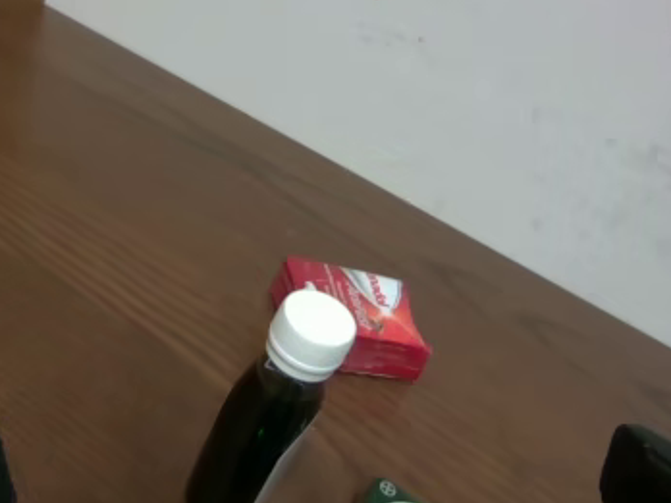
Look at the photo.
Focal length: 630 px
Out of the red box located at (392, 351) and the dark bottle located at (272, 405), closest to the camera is the dark bottle.
